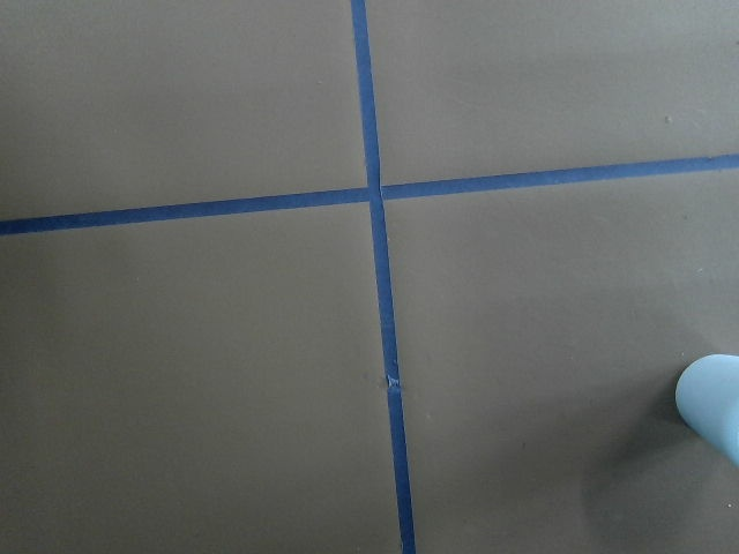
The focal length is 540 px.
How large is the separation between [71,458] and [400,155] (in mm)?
317

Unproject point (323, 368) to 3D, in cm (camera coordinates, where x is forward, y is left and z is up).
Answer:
(38.0, 3.3, -6.3)

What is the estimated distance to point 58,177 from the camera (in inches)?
14.64

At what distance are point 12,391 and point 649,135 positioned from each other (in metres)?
0.483

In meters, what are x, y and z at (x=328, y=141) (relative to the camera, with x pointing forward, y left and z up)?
(0.372, 0.029, 0.096)

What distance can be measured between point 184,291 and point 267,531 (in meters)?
0.182

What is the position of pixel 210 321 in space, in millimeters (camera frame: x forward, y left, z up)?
(377, 112, -29)

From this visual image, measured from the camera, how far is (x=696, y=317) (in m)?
0.380

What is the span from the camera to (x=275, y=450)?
0.382m

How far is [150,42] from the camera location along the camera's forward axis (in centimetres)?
36.8

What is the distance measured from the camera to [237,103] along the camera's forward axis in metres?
0.371

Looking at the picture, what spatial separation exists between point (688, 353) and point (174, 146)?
39.0 centimetres

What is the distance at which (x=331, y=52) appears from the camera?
14.54 inches

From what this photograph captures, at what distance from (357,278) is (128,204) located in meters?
0.167

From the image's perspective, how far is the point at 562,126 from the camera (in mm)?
373

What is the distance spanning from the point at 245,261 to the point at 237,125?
94mm

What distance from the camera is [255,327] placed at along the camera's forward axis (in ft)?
1.240

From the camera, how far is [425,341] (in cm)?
38.0
